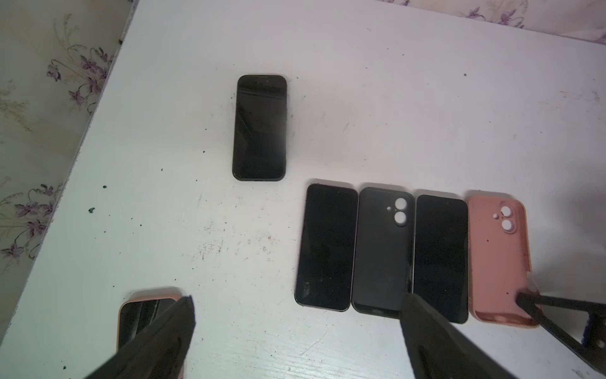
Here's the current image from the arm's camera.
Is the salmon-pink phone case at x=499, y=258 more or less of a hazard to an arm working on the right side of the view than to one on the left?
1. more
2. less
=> 1. more
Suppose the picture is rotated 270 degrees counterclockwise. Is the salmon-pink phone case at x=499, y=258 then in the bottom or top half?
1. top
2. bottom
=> 2. bottom
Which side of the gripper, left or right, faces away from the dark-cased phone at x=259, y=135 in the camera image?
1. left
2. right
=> 2. right
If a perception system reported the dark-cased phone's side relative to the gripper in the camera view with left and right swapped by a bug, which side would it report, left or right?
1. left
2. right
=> 2. right
